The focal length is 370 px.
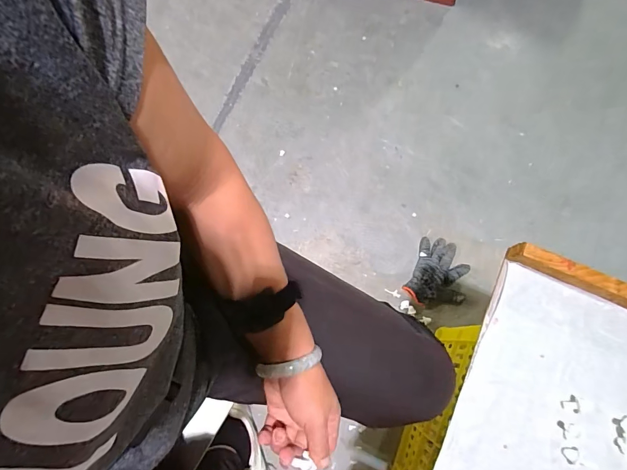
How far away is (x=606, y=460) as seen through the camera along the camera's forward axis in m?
0.449

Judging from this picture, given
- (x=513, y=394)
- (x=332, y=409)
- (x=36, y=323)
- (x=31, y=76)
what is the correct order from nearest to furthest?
(x=31, y=76)
(x=36, y=323)
(x=332, y=409)
(x=513, y=394)

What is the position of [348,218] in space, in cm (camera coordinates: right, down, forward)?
(9.2, -4.4, 96.0)

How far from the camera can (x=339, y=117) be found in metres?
1.035

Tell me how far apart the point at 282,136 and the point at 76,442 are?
0.910 metres

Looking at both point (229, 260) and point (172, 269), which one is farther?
point (229, 260)

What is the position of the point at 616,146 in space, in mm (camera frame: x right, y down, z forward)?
(876, -257, 1066)

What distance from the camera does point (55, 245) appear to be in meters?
0.149

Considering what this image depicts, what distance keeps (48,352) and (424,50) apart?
119.9 cm

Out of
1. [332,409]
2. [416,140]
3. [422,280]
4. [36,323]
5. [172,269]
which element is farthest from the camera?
[416,140]

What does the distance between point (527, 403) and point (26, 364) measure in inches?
20.66

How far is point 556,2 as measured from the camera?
1.130 m

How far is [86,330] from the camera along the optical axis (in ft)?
0.585

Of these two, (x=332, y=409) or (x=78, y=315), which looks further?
(x=332, y=409)

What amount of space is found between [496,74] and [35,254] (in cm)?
121.3

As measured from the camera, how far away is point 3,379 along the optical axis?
160mm

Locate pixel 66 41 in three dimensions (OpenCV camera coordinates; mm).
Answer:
(-89, -70, 133)

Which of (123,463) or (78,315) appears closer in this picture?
(78,315)

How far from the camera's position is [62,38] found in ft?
0.430

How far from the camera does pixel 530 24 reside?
1.114 m

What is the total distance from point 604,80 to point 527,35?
0.264 m

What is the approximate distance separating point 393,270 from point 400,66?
1.992ft

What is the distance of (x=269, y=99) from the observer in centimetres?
105.2
